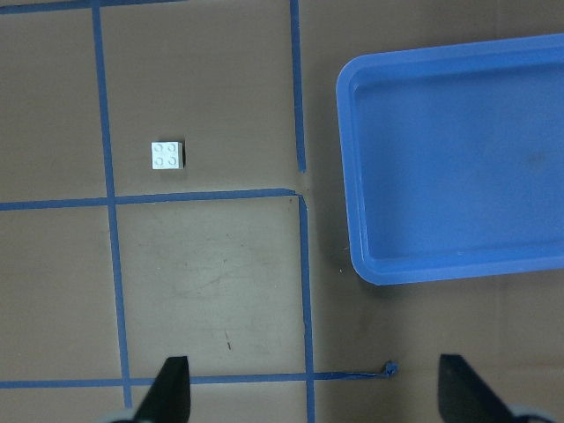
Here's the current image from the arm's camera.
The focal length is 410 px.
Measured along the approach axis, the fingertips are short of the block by 0.348 metres.
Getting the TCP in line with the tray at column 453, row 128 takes 0.189 metres to the right and 0.121 metres up.
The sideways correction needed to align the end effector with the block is 0.157 metres to the left.
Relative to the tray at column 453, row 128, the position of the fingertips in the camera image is lower.
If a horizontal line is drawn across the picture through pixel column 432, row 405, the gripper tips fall above it.
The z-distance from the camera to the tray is 0.493 metres.
